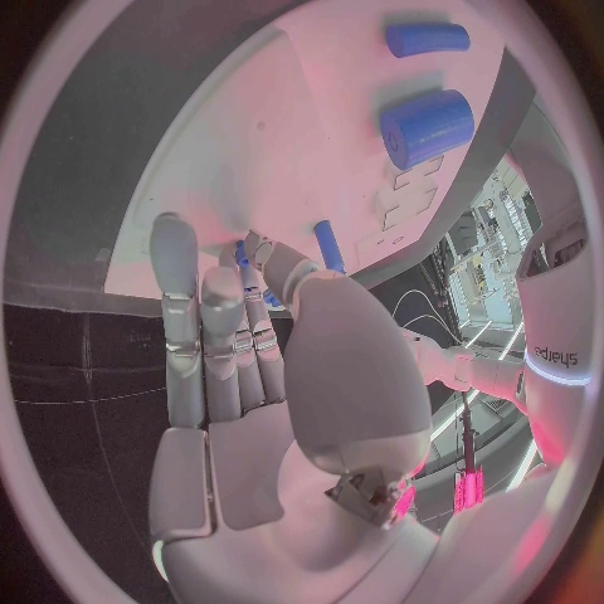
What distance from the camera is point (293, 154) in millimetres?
92

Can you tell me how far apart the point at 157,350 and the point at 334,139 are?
0.83 metres

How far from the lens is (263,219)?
13.5 cm

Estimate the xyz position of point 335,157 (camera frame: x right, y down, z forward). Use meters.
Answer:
(0.028, -0.081, 0.103)

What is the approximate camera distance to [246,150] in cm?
7.9

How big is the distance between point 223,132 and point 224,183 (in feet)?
0.10

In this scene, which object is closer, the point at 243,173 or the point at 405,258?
the point at 243,173

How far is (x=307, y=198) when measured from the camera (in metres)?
0.13

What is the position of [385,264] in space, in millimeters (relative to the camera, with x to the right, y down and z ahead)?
(253, -84, 440)

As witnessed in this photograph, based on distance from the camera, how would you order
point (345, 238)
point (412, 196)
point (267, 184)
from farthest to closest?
point (345, 238) > point (412, 196) > point (267, 184)

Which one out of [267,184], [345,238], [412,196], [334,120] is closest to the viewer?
[334,120]

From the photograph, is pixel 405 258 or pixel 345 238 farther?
pixel 405 258

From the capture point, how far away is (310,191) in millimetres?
125

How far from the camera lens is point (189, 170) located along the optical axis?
0.07 metres

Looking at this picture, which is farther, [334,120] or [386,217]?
[386,217]

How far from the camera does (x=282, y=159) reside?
0.09 meters

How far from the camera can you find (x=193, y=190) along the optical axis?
85 mm

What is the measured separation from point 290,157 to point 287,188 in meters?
0.02

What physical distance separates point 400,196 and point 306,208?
0.313 ft

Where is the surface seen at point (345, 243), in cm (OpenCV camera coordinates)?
(6.9, -6.5, 22.8)

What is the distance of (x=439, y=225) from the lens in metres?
0.31

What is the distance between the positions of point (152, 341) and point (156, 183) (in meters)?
0.76

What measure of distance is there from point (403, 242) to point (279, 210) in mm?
293
